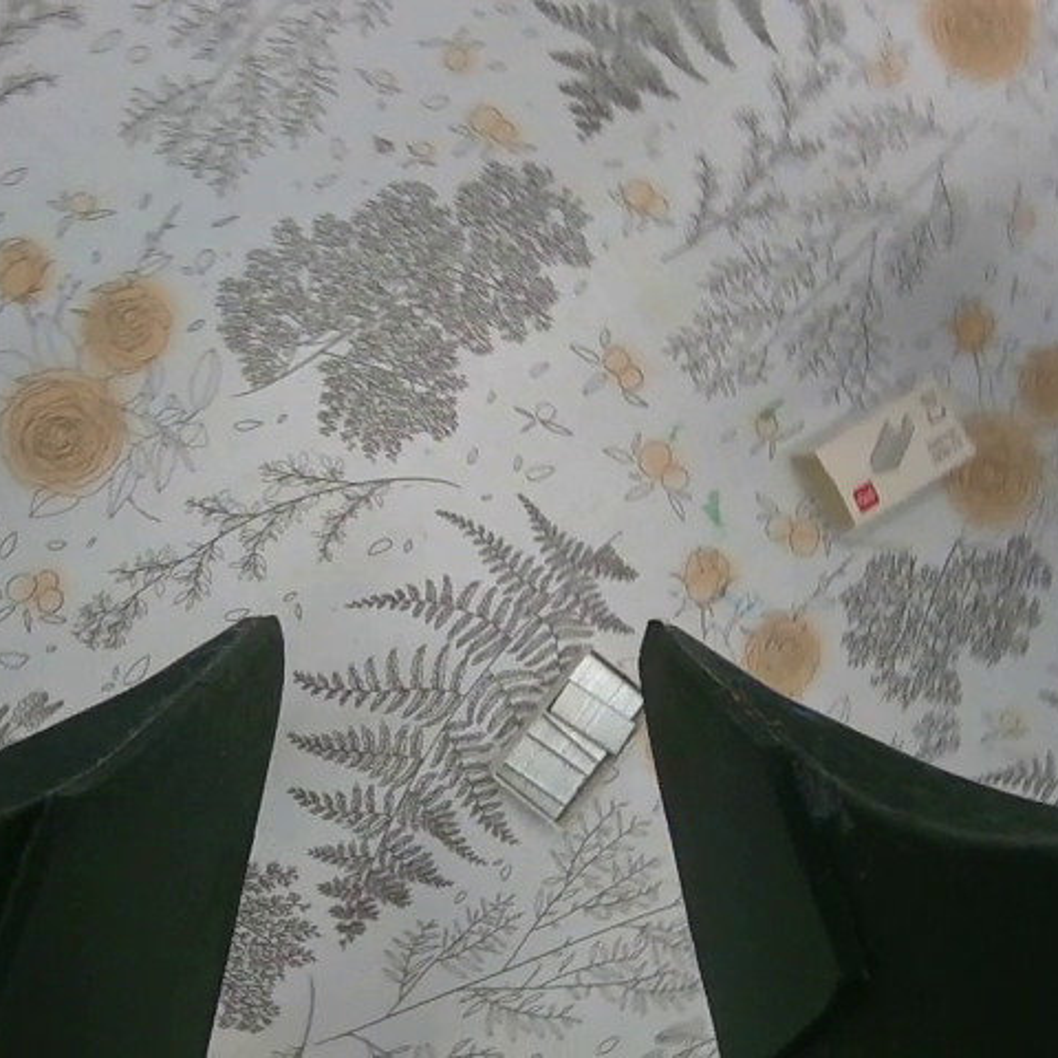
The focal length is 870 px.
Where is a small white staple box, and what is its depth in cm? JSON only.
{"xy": [871, 463], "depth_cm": 29.3}
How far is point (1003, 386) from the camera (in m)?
0.318
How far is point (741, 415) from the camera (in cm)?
30.6
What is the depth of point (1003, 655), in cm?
31.3
